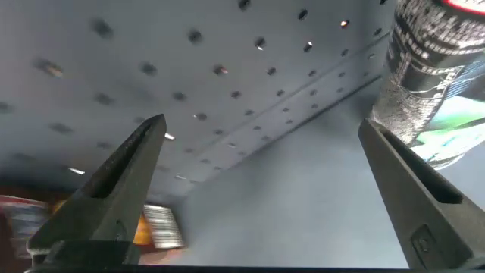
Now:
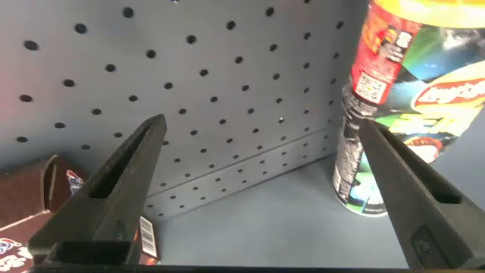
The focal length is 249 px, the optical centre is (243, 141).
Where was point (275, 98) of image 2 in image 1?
[295, 14]
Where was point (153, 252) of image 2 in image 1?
[174, 241]
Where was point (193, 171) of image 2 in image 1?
[196, 143]
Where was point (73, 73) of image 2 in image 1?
out of view
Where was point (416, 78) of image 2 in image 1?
out of view
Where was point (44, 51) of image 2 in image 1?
out of view
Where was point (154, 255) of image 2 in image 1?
[177, 243]
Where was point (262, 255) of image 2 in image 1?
[303, 225]
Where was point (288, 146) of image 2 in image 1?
[318, 83]
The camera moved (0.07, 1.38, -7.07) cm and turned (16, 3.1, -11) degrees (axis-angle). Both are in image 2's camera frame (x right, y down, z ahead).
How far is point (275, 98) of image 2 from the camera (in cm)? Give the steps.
Match in image 1: (295, 14)
Lens distortion: small
With the camera's turn undone = (295, 14) rotated by (-16, -3.1, 11) degrees = (292, 102)
Shift in x = 292 − 275 = 17 px
Pixels from centre = 292 − 243 = 49 px
Depth = (focal length × move right − pixels from centre × move ahead) ÷ shift = (249 × 0.07 − 49 × (-7.07)) ÷ 17 = (17.43 − (-346.43)) ÷ 17 = 363.86 ÷ 17 = 21.4 cm
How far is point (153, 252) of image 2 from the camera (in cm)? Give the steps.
Match in image 1: (174, 241)
Lens distortion: small
With the camera's turn undone = (174, 241) rotated by (-16, -3.1, 11) degrees = (117, 317)
Shift in y = 317 − 252 = 65 px
Pixels from centre = 317 − 141 = 176 px
Depth = (focal length × move down − pixels from centre × move ahead) ÷ shift = (249 × 1.38 − 176 × (-7.07)) ÷ 65 = (343.62 − (-1244.32)) ÷ 65 = 1587.94 ÷ 65 = 24.4 cm
